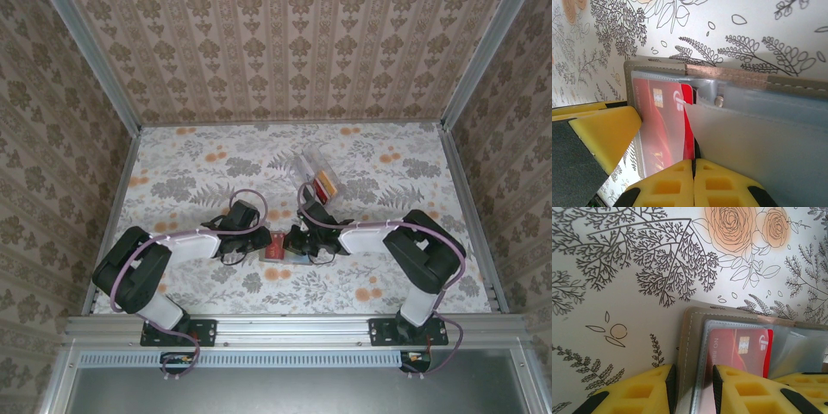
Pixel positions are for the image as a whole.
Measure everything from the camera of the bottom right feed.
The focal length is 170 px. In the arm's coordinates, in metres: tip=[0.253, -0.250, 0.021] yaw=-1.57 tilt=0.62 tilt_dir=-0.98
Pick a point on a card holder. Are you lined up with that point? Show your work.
Card holder: at (689, 349)
Spot straight below the gripper: (694, 372)
Error right in the picture ≈ -0.003 m
Error up in the picture ≈ 0.014 m
Picture right, in the arm's axes = (cos(yaw), sin(yaw)) = (cos(-1.57), sin(-1.57)) = (0.001, -1.000)
Picture up, in the arm's axes = (-sin(yaw), cos(yaw)) = (1.000, 0.001)
Move = error right × picture right + error up × picture up = -0.003 × (0.001, -1.000) + 0.014 × (1.000, 0.001) = (0.014, 0.003) m
Target = tip + move = (0.253, -0.250) + (0.014, 0.003) = (0.267, -0.247) m
Length of the move = √(0.014² + 0.003²) = 0.014 m
Lined up (within 0.02 m)? 0.014 < 0.02, so yes
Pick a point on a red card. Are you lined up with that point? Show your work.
Red card: at (737, 349)
Spot straight below the gripper: (694, 372)
Error right in the picture ≈ 0.029 m
Error up in the picture ≈ 0.008 m
Picture right, in the arm's axes = (cos(yaw), sin(yaw)) = (cos(-1.57), sin(-1.57)) = (0.001, -1.000)
Picture up, in the arm's axes = (-sin(yaw), cos(yaw)) = (1.000, 0.001)
Move = error right × picture right + error up × picture up = 0.029 × (0.001, -1.000) + 0.008 × (1.000, 0.001) = (0.008, -0.029) m
Target = tip + move = (0.253, -0.250) + (0.008, -0.029) = (0.261, -0.279) m
Length of the move = √(0.008² + (-0.029)²) = 0.030 m
Lined up (within 0.02 m)? 0.030 ≥ 0.02, so no
